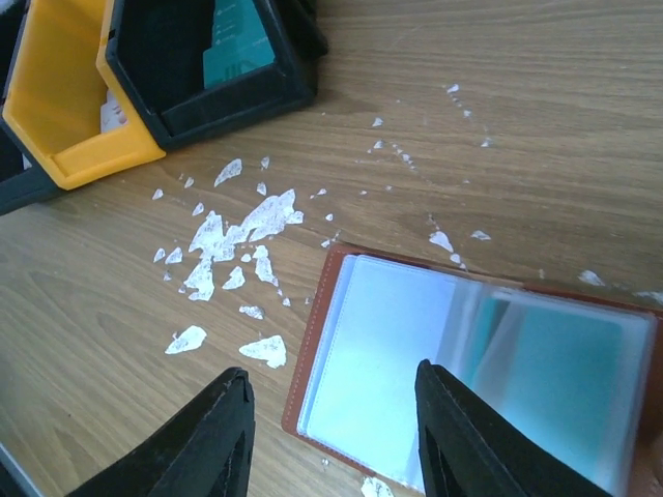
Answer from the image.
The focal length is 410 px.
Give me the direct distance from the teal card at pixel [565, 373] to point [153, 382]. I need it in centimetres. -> In the real scene, the teal card at pixel [565, 373] and point [153, 382] are separated by 24.7 centimeters, point to point.
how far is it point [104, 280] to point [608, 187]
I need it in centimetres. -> Between point [104, 280] and point [608, 187], the distance is 34.7 centimeters.
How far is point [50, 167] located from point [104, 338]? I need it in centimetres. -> In the real scene, point [50, 167] and point [104, 338] are separated by 14.4 centimeters, point to point.
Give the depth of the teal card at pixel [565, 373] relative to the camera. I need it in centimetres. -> Along the camera's viewing axis, the teal card at pixel [565, 373] is 15.5 centimeters out.
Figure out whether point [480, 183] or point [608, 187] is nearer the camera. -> Comparing point [608, 187] and point [480, 183], the smaller distance from the camera belongs to point [608, 187].
